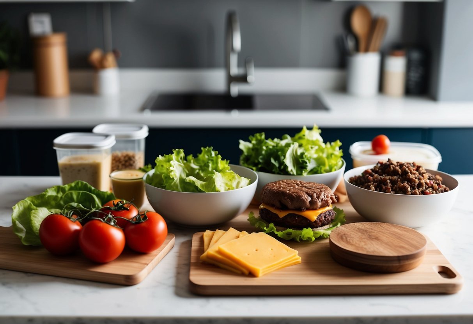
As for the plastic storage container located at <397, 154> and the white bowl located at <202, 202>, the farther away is the plastic storage container.
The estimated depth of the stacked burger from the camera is 114 cm.
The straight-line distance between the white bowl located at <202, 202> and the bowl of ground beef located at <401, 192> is 29 cm.
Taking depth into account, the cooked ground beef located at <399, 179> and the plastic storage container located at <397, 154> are 21 cm apart.
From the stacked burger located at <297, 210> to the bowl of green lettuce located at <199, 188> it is 15 cm.
